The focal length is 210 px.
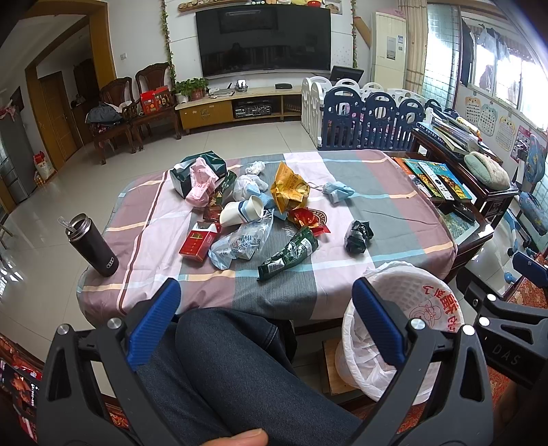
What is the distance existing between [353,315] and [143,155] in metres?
2.547

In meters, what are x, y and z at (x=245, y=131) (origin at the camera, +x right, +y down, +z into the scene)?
(-0.220, -0.995, 2.212)

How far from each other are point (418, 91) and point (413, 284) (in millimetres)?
3107

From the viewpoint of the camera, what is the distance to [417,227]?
0.449m

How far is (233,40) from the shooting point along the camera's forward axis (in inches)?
72.78

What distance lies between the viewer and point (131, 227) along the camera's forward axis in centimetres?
51.2

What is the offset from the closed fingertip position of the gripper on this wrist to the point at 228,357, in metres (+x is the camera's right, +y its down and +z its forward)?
(-0.048, 0.146, 0.103)

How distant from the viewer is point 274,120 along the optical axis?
243.3 centimetres

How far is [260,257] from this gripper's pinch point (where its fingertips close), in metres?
0.298

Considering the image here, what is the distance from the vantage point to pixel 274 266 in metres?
0.363

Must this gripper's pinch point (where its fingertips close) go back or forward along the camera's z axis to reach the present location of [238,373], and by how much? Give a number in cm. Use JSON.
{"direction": "forward", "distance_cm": 8.7}

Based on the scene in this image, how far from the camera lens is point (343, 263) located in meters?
0.400

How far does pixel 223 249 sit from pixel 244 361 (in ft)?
0.739

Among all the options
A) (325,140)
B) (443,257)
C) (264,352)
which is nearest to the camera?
(264,352)

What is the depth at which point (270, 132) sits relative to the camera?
2.143 m

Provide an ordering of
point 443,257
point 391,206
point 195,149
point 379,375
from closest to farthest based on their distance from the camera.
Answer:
point 379,375 → point 443,257 → point 391,206 → point 195,149

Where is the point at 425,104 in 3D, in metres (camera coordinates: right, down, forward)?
(2.240, -1.617, 1.966)

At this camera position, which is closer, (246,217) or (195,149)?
(246,217)

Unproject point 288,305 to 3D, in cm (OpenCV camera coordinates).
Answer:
(4.3, 15.6, 36.5)

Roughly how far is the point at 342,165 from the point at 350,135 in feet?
4.144

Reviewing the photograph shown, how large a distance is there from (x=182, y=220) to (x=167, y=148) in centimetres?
203.1

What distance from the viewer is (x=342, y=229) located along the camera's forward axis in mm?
466

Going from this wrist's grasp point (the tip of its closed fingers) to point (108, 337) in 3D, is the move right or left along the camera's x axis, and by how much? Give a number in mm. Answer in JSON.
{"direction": "left", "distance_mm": 61}

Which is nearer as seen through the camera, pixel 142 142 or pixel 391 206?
pixel 391 206

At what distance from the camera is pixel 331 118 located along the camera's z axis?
156.9 centimetres

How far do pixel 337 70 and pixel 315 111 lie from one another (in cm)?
118.0

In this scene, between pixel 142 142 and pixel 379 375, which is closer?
pixel 379 375
